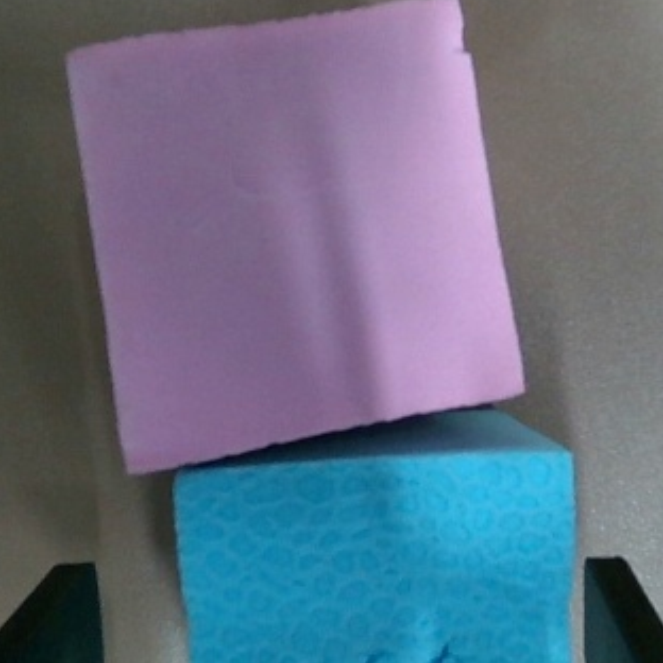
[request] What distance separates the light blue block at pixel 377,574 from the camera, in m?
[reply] 0.125 meters
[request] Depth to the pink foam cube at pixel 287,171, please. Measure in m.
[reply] 0.124 meters
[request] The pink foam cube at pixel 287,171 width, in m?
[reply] 0.059 meters
